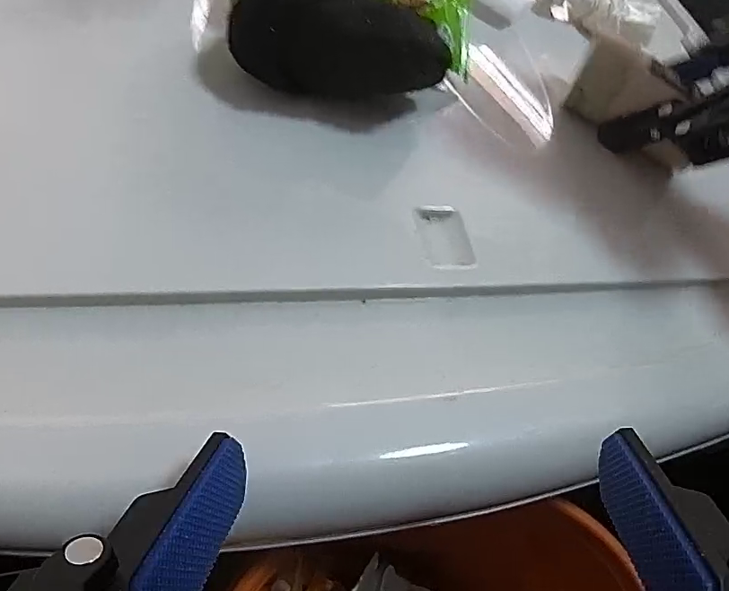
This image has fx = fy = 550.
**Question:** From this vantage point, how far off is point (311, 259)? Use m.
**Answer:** 0.177 metres.

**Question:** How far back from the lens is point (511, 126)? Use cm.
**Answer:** 24.2 centimetres.

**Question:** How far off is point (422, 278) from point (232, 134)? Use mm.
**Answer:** 88 millimetres.

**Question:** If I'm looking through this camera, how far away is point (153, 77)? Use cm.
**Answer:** 20.2 centimetres.

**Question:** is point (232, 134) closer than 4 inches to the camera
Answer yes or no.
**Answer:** No.

